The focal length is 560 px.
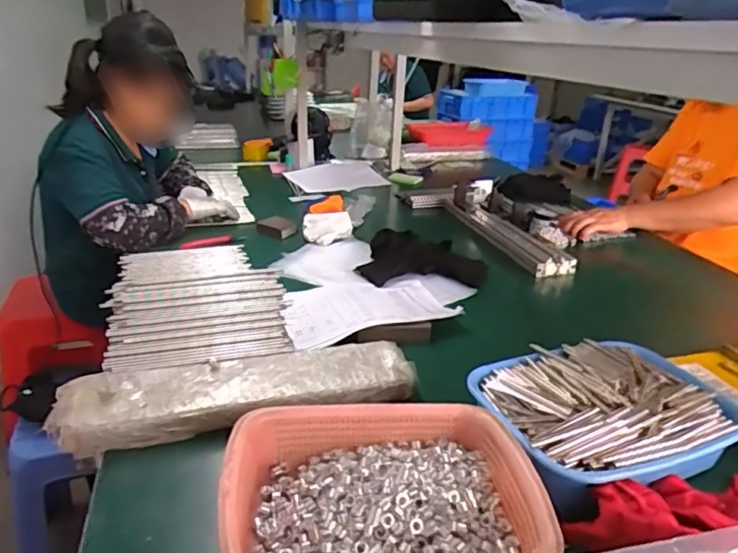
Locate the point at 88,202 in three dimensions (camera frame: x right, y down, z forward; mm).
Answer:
(-570, -151, 1100)

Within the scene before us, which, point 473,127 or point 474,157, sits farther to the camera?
point 473,127

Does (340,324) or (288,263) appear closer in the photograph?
(340,324)

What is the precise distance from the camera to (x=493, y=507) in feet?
1.84

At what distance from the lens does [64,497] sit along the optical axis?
1347 mm

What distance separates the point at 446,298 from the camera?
3.439 feet

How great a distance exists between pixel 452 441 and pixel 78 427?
41.8cm

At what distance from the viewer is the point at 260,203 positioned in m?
1.51

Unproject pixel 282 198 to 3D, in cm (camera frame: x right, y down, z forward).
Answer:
(-24.6, -22.0, 156.3)

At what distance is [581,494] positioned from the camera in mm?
558

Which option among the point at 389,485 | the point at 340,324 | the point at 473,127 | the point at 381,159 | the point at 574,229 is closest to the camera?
the point at 389,485

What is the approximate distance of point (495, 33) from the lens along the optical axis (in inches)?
23.75

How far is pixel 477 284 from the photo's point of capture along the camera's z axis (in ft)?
3.62

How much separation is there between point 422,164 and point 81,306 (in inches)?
46.75

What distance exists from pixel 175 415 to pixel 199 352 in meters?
0.12

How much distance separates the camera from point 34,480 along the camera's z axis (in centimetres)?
99.6

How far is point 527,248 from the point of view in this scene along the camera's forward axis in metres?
1.19

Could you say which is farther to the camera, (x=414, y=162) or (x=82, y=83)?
(x=414, y=162)

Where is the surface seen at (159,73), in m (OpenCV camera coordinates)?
(-0.452, -0.438, 1.174)

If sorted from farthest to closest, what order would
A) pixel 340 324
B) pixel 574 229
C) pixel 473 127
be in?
pixel 473 127, pixel 574 229, pixel 340 324

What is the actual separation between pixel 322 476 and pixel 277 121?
7.516 ft

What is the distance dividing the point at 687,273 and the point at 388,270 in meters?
0.69

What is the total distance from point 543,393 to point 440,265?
46.8 centimetres
